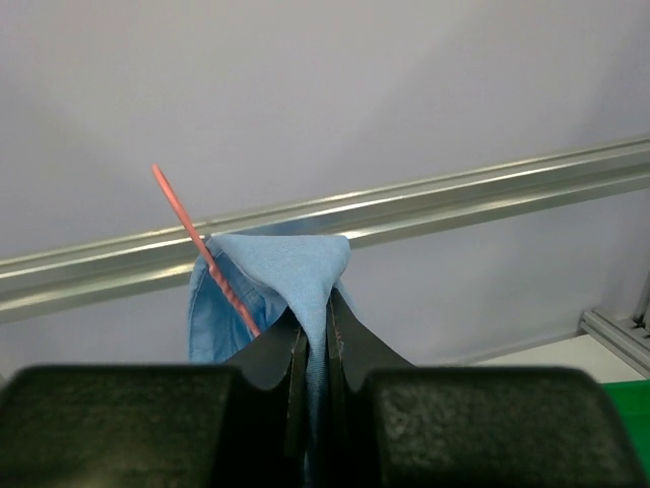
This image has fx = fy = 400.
Q: If you measured from the camera, how much farther would point [609, 285] be than point [474, 97]?
A: Point [609, 285] is more remote from the camera than point [474, 97] by 0.241 meters.
Q: If you measured from the camera, how much farther would point [142, 217] be than point [605, 144]?
A: Point [142, 217] is more remote from the camera than point [605, 144] by 0.245 meters.
Q: If you measured from the camera, how much farther would point [553, 289] be than point [351, 345]?
A: Point [553, 289] is more remote from the camera than point [351, 345] by 0.662 meters.
Q: Report the depth value at point [595, 45].
A: In this image, the depth of point [595, 45] is roughly 0.544 meters.
